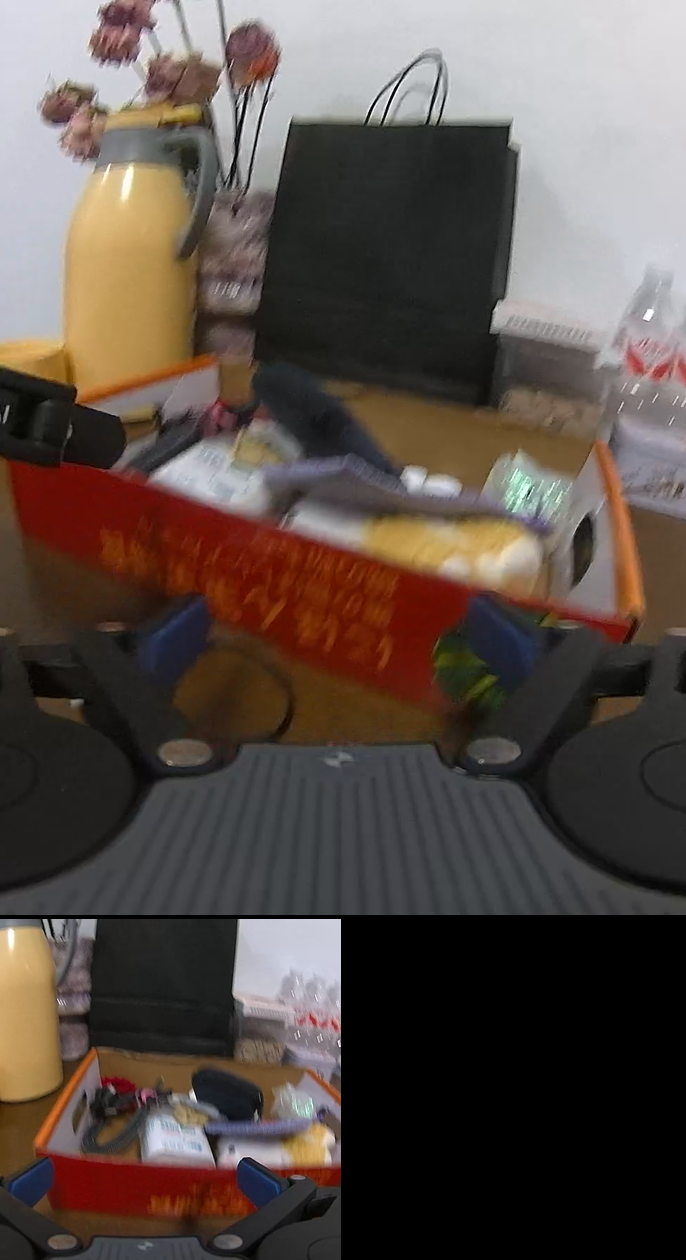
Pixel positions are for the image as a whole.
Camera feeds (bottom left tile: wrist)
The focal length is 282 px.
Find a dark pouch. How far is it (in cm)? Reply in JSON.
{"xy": [225, 1092], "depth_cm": 25.0}
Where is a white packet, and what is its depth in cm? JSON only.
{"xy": [176, 1138], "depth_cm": 26.4}
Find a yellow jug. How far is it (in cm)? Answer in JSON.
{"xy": [15, 1001], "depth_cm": 34.0}
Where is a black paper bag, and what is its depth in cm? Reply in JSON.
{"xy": [165, 971], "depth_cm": 46.7}
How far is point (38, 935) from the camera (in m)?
0.34
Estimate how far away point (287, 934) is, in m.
0.50
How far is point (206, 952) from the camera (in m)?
0.44
